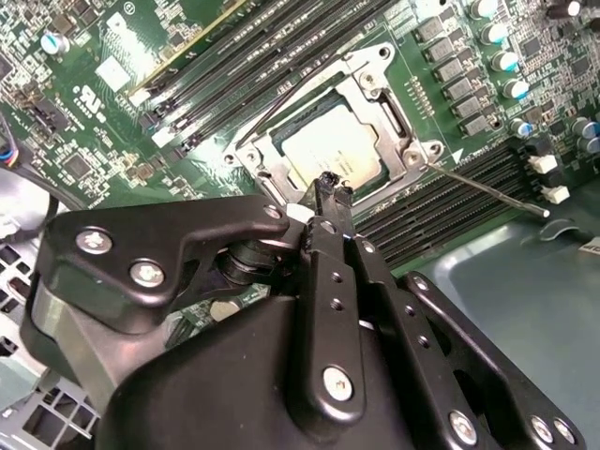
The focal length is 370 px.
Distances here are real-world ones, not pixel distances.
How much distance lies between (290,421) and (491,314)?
15.4 cm

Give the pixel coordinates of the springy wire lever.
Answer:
(502, 197)

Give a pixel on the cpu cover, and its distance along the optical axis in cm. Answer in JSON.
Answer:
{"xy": [380, 83], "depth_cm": 17.6}

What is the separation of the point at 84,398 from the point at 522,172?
0.29m

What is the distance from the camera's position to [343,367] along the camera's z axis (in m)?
0.07

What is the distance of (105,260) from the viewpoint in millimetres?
68

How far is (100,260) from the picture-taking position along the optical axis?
0.07m

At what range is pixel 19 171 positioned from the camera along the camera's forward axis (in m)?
0.20

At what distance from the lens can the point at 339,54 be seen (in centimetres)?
17.5

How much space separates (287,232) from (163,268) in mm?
55

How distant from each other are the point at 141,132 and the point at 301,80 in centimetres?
8.9

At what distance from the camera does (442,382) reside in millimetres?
76

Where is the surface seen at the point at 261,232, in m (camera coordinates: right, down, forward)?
(-0.011, 0.003, 0.110)

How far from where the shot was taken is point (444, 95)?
0.599 feet

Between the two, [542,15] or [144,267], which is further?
[542,15]

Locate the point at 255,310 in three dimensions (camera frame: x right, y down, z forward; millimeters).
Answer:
(-9, 19, 81)

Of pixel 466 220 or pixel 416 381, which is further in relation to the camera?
pixel 466 220

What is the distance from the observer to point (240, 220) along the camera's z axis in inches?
4.05

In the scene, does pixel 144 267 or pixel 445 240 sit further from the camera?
pixel 445 240
